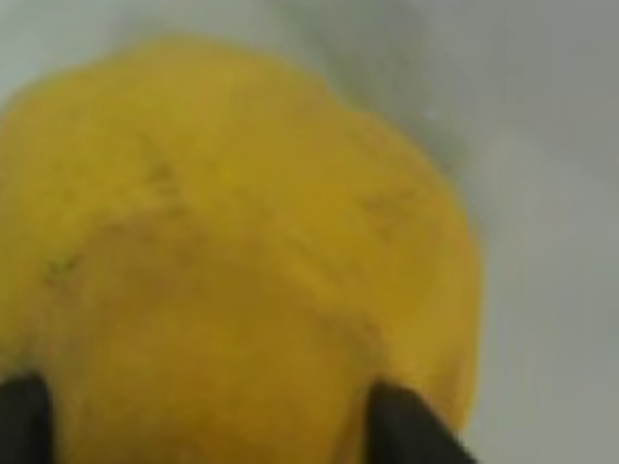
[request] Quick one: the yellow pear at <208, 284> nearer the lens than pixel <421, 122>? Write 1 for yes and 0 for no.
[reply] 1
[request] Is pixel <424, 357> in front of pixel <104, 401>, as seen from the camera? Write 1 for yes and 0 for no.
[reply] 0
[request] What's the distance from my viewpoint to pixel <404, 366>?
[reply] Somewhere near 4.7 in.
